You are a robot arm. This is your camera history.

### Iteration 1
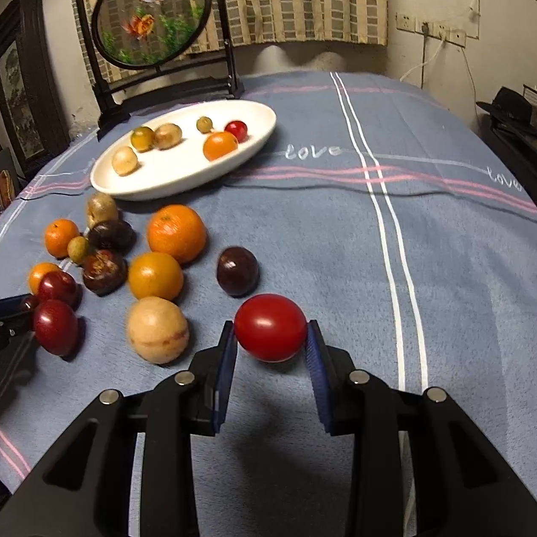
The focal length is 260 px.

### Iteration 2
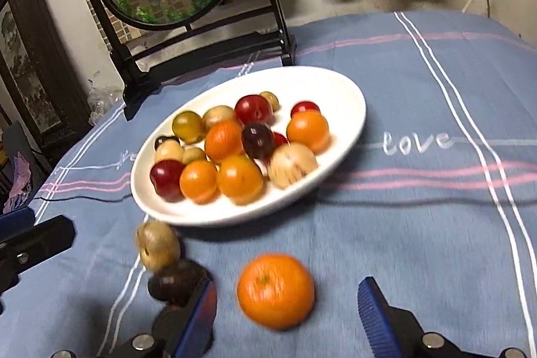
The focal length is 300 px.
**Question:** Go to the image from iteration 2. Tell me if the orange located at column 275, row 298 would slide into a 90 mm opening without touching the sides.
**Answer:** yes

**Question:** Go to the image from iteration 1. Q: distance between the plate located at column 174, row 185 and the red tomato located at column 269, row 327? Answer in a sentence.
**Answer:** The actual distance between the plate located at column 174, row 185 and the red tomato located at column 269, row 327 is close to 178 mm.

